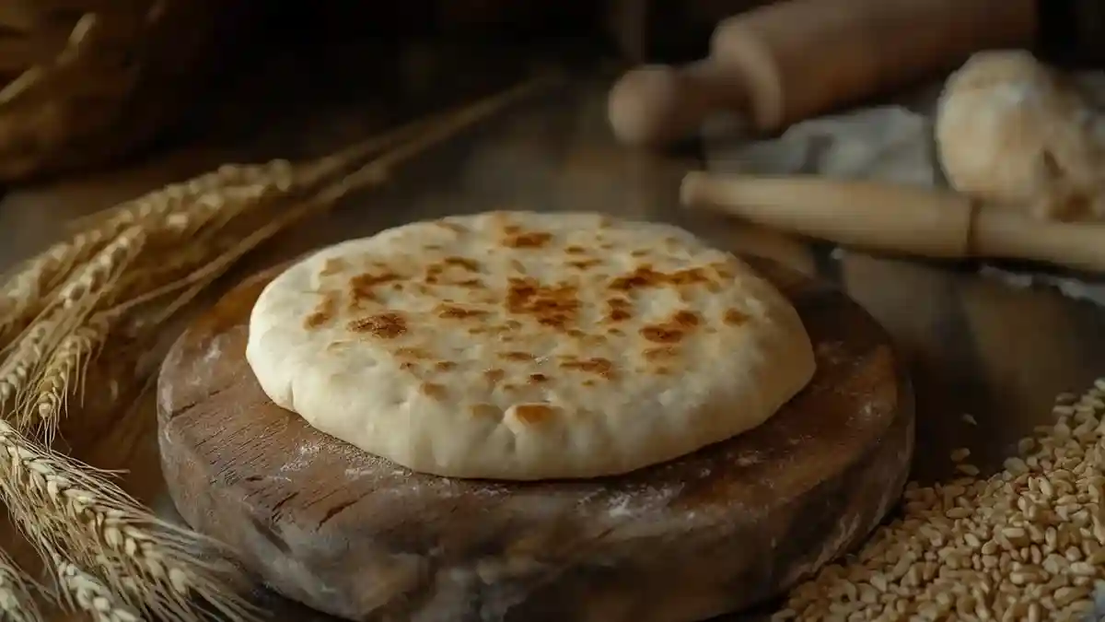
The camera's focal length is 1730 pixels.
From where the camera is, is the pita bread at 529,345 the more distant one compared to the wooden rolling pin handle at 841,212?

no

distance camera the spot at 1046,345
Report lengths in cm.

66.0 centimetres

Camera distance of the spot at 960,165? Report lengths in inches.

28.0 inches

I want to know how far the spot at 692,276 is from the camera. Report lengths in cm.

58.5 centimetres

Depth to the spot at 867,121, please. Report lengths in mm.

817 millimetres

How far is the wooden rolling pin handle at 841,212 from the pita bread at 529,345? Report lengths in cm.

21.6 centimetres

